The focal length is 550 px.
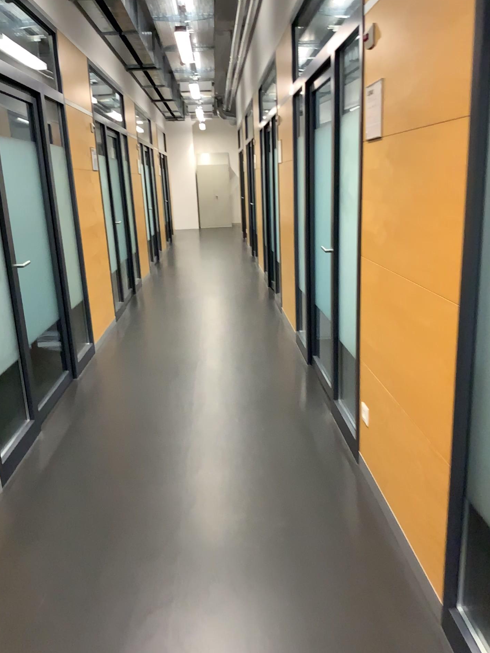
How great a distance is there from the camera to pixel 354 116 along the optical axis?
8.59 feet

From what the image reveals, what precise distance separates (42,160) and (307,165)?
74.1 inches

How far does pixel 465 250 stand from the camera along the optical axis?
144cm

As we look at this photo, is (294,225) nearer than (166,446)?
No

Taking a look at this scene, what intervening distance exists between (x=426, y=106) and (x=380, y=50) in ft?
1.80

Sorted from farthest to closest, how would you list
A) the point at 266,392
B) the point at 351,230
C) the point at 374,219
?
the point at 266,392, the point at 351,230, the point at 374,219

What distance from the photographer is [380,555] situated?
214cm

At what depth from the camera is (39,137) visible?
390cm

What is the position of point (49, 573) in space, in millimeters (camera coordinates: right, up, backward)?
(-748, -946, -2112)

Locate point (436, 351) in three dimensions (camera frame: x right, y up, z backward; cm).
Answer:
(60, -8, -170)

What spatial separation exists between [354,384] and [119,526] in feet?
4.30

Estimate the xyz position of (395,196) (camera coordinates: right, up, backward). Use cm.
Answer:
(55, 47, -199)

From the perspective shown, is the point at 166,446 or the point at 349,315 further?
the point at 166,446

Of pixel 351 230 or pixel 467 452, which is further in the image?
pixel 351 230

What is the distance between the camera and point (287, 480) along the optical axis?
8.89ft

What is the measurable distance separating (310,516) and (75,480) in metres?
1.20

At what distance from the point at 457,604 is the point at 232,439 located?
62.6 inches

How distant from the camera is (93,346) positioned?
4862 millimetres

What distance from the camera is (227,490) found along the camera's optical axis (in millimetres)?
2641

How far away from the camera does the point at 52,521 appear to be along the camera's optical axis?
2.44 meters

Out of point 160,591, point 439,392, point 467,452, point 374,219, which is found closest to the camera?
point 467,452

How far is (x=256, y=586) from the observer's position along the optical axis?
2.02 meters

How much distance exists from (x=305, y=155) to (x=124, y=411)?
2.20m
